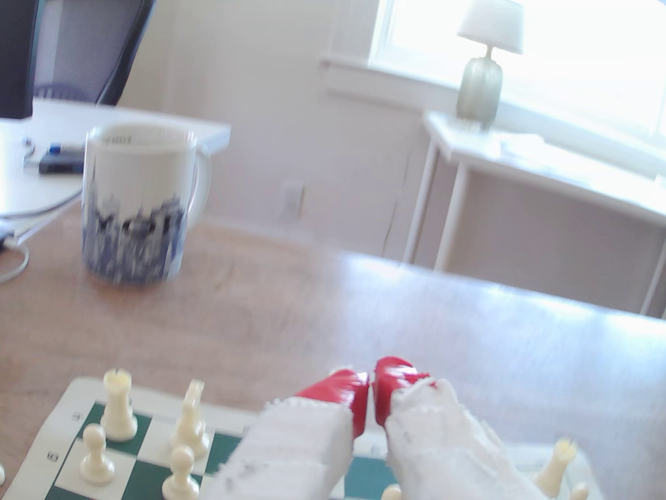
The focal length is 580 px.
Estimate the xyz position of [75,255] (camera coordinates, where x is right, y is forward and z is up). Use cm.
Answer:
(-21.4, 43.5, -0.4)

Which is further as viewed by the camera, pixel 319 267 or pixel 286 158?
pixel 286 158

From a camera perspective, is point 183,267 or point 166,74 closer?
point 183,267

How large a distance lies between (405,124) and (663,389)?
1.93 metres

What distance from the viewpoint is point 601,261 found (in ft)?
7.32

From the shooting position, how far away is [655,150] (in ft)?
6.86

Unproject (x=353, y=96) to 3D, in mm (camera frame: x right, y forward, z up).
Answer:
(81, 2217, 613)

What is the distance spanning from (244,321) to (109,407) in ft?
0.48

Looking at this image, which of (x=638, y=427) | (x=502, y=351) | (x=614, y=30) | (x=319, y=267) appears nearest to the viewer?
(x=638, y=427)

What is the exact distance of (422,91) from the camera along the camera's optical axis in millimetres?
2172

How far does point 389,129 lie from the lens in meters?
2.25

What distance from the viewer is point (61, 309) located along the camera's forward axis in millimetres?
361

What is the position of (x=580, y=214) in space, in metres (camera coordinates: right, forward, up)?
(1.026, 2.170, 0.151)

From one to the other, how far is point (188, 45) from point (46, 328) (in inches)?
84.06

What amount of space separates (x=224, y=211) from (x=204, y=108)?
1.537 feet

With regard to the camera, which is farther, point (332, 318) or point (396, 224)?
point (396, 224)

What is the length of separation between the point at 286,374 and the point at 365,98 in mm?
1993

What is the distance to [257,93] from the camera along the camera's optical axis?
226.4 cm

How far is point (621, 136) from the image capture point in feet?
6.91

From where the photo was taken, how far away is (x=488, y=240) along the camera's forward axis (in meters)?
2.27

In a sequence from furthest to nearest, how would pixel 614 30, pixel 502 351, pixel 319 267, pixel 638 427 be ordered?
pixel 614 30, pixel 319 267, pixel 502 351, pixel 638 427

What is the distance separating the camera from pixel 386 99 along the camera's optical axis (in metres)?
2.20

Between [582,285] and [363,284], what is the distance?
2099mm
